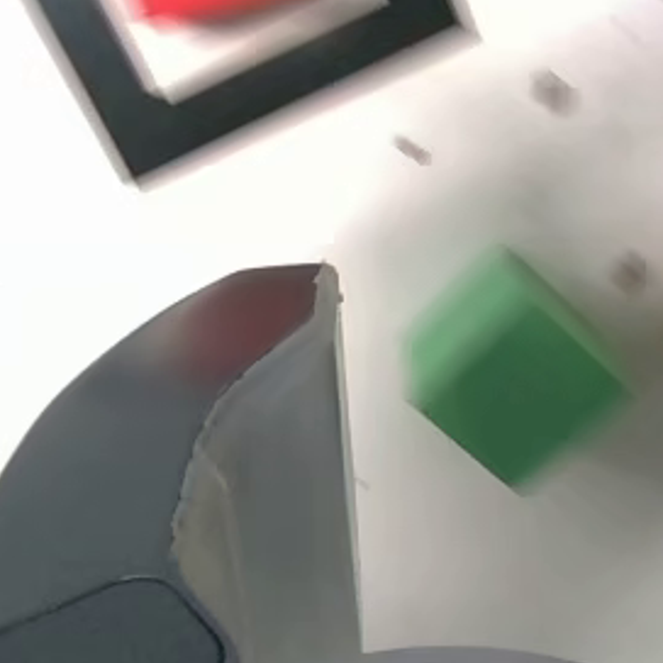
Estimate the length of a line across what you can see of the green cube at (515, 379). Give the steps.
Actual size ≈ 5.3 cm
Edge pixels: (437, 301), (573, 437)
Size in the image = √((573 - 437)² + (437 - 301)²) = 192 px
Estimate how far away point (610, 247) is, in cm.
26.1
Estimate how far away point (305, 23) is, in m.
0.238
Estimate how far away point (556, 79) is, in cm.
24.2
